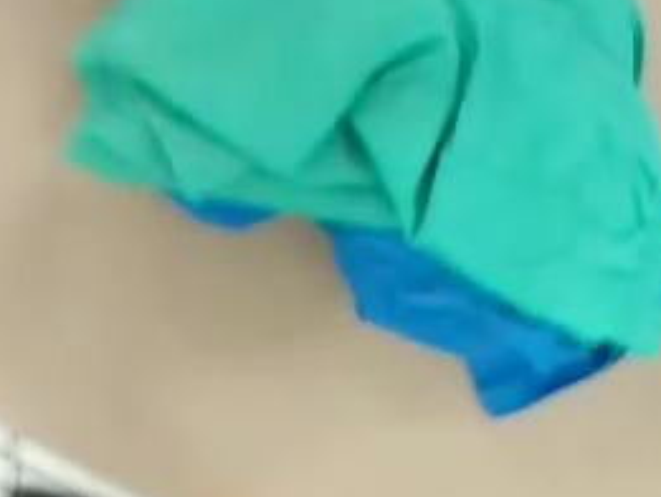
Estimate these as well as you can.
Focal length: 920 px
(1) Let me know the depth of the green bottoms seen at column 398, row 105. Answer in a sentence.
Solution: The picture puts the green bottoms seen at column 398, row 105 at a depth of 38.6 centimeters.
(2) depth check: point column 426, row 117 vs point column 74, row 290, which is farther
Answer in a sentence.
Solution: Comparing point column 426, row 117 with point column 74, row 290, the object at greater depth is point column 74, row 290.
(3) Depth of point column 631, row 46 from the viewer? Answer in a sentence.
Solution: From where the picture was taken, point column 631, row 46 is about 41.8 centimeters away.
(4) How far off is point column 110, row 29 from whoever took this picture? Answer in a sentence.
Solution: The z-distance from the camera to point column 110, row 29 is 41.1 centimeters.
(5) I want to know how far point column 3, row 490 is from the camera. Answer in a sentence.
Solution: Point column 3, row 490 lies at roughly 70.8 centimeters from the camera.
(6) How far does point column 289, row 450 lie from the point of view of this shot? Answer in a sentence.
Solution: From the viewpoint of this photo, point column 289, row 450 is 54.5 centimeters away.
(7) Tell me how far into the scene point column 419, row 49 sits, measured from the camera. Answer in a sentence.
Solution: The distance from the camera to point column 419, row 49 comes out to 37.7 centimeters.
